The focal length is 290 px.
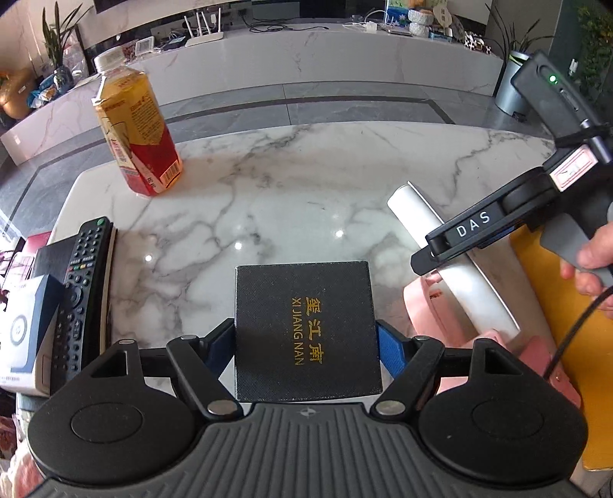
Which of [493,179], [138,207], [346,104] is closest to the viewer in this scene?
[138,207]

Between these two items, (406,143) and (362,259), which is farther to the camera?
(406,143)

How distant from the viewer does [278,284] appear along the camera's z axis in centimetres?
14.2

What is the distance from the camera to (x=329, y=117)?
111.7 cm

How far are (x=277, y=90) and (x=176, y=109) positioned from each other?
0.536 m

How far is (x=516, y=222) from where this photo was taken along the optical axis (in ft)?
0.399

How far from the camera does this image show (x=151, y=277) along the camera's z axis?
24.5 cm

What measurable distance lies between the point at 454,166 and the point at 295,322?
321mm

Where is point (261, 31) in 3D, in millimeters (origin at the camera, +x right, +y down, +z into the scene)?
(-229, -1134, 1104)

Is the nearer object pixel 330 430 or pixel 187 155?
pixel 330 430

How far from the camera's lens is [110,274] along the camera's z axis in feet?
0.807

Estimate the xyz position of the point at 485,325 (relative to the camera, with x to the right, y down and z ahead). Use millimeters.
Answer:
(127, 49, 172)

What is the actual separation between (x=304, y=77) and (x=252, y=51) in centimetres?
31.5

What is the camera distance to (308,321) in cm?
13.4

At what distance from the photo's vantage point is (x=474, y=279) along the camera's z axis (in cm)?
18.3

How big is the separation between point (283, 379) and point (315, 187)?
0.225 meters

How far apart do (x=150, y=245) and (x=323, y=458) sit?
0.279 metres

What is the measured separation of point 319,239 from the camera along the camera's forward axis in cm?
26.6

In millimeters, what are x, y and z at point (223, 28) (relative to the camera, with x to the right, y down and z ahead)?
(-452, -1228, 1134)

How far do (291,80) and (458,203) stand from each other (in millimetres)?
1364

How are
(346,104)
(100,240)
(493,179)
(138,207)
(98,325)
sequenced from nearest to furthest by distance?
1. (98,325)
2. (100,240)
3. (138,207)
4. (493,179)
5. (346,104)

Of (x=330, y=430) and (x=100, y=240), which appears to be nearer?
(x=330, y=430)

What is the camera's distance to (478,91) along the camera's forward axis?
1.398 meters
